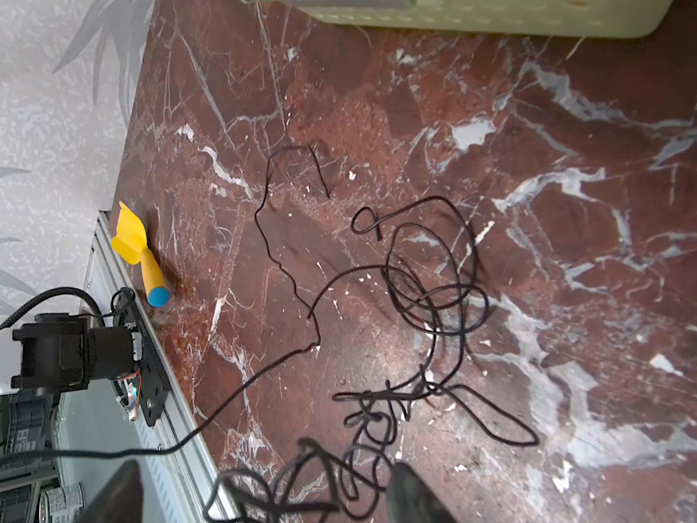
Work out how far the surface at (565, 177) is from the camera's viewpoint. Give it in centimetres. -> 19.7 centimetres
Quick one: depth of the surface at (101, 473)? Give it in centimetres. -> 59.4 centimetres
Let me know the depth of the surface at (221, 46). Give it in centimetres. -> 39.4 centimetres
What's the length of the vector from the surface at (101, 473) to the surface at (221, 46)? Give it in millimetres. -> 641 millimetres
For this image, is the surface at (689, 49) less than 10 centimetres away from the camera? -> no
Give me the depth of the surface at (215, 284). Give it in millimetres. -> 382 millimetres
